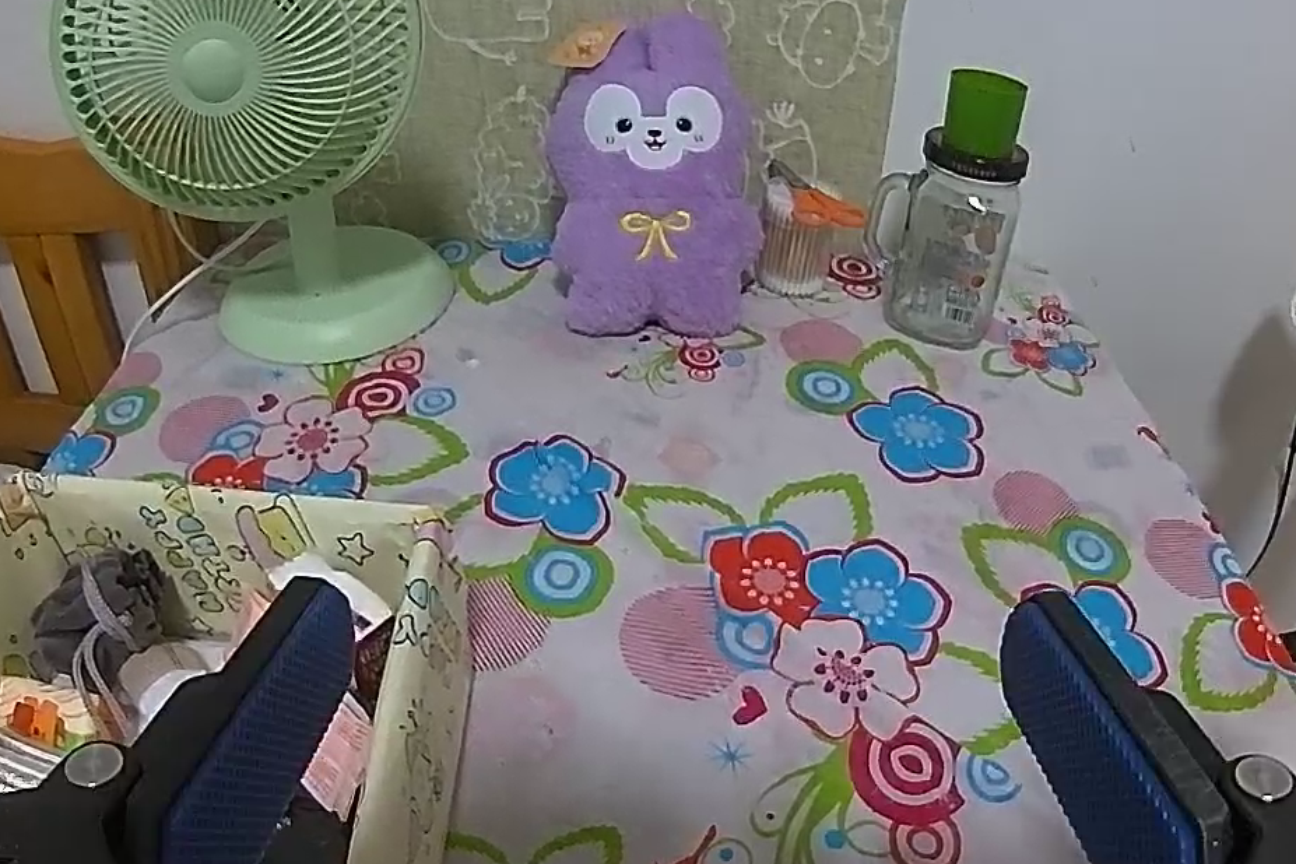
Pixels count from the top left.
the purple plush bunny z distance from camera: 54 centimeters
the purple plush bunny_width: 12 centimeters
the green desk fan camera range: 36 centimeters
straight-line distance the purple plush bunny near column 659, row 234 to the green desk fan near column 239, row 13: 29 centimeters
